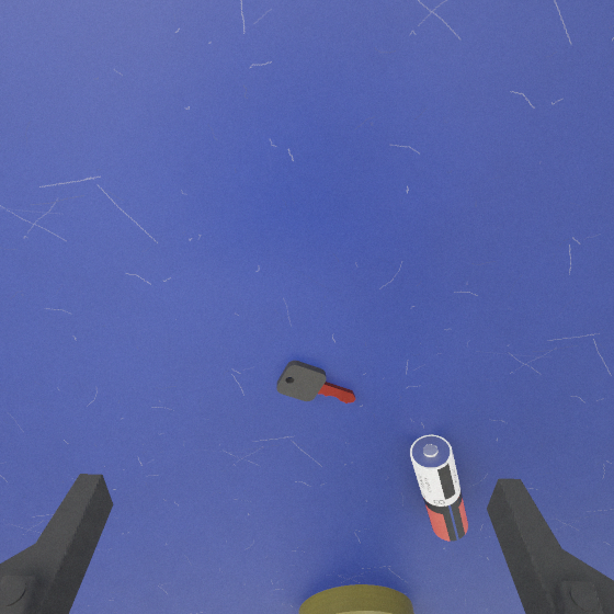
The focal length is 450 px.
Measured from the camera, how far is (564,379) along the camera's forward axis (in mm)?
215

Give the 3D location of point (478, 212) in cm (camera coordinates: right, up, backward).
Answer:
(6.4, 3.5, -16.6)

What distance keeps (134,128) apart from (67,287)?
73 millimetres

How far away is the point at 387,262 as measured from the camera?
17.7cm

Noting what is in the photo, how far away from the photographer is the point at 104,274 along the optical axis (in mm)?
178

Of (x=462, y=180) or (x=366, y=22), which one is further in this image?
(x=462, y=180)

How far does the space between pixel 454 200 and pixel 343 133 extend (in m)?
0.048

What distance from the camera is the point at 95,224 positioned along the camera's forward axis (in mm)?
166

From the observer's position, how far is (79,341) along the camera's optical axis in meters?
0.196

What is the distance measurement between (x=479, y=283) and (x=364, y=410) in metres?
0.085

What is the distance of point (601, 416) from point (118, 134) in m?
0.256

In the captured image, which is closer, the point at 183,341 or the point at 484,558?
the point at 183,341

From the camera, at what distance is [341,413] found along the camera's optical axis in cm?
22.5

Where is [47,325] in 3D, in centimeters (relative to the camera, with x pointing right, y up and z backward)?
(-11.1, -0.8, -19.1)

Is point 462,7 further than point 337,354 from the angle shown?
No

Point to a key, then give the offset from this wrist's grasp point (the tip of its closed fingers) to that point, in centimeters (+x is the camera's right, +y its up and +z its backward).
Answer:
(309, 384), offset (0.3, 1.0, -9.8)

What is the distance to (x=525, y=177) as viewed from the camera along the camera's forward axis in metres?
0.159

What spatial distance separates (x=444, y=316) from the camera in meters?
0.192

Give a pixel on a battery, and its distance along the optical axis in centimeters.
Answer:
[440, 486], 22.6 centimeters
